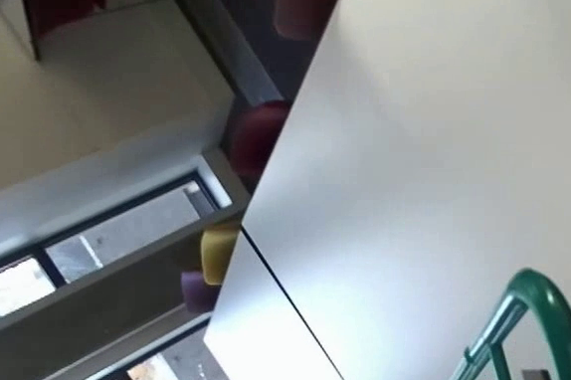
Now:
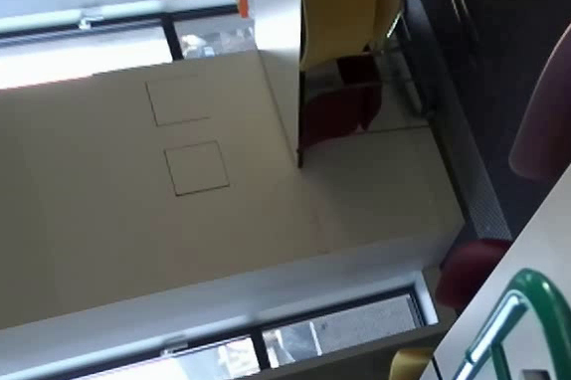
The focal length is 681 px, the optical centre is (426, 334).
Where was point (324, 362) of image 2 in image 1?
[126, 265]
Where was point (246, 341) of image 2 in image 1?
[28, 263]
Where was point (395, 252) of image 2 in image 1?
[171, 137]
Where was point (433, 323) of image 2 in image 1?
[227, 205]
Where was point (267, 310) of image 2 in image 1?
[44, 225]
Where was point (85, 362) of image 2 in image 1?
out of view
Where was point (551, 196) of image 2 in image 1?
[319, 52]
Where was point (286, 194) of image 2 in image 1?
[32, 93]
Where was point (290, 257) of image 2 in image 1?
[58, 161]
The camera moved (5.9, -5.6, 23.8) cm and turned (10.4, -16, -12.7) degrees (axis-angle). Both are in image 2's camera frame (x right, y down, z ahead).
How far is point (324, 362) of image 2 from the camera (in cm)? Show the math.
Same point in image 1: (126, 265)
Lens distortion: small
With the camera's turn undone = (126, 265) rotated by (-10.4, 16, 12.7) degrees = (341, 350)
Disparity in x = 341 - 324 = 17 px
Pixels from centre = 341 - 426 = -85 px
Depth = (focal length · move right - pixels from centre · move ahead) / disparity = (681 · 5.9 - (-85) · 23.8) / 17 = (4017.9 - (-2023)) / 17 = 6040.9 / 17 = 355.3 cm
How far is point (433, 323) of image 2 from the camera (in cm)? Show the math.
Same point in image 1: (227, 205)
Lens distortion: small
With the camera's turn undone = (227, 205) rotated by (-10.4, 16, 12.7) degrees = (441, 315)
Disparity in x = 441 - 433 = 8 px, too small to triangulate
Depth by eye ≈ 401.7 cm
